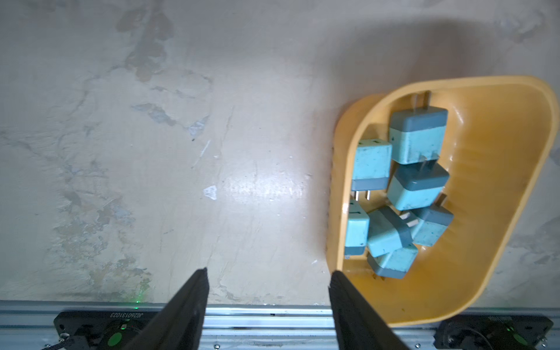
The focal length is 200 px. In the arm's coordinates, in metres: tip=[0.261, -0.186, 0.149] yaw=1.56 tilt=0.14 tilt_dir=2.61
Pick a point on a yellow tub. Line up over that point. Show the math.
Yellow tub: pixel (502, 120)
Spot straight below the gripper: (265, 175)
Offset right in the image ≈ 0.218 m
Offset up in the image ≈ 0.058 m
Image right, in the arm's axes = (cos(yaw), sin(yaw)) = (cos(1.56), sin(1.56)) = (0.011, 1.000)
Image up, in the arm's axes = (-sin(yaw), cos(yaw)) = (-1.000, 0.011)
Move = offset right · image right + offset up · image up = 0.218 · (0.011, 1.000) + 0.058 · (-1.000, 0.011) = (-0.056, 0.219) m
New position = tip + move = (0.261, -0.186) + (-0.056, 0.219) = (0.205, 0.033) m
Length of the move = √((-0.056)² + 0.219²) = 0.226 m
Lined up before moving (within 0.02 m)? 0.226 ≥ 0.02, so no
